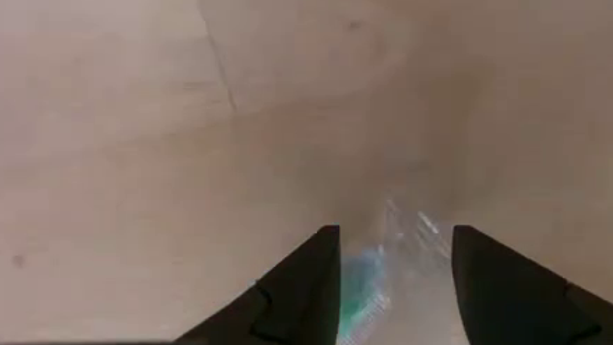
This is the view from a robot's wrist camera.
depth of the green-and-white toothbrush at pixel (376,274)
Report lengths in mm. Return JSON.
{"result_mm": 124}
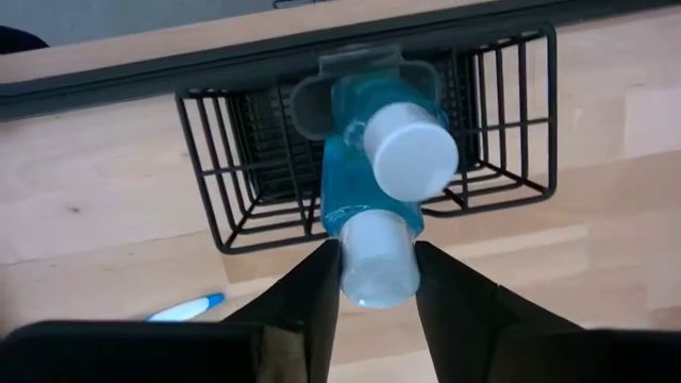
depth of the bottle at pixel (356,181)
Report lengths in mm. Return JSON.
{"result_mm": 116}
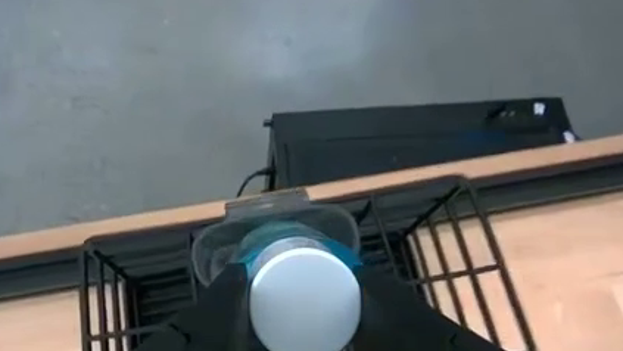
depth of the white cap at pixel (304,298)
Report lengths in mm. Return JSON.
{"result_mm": 92}
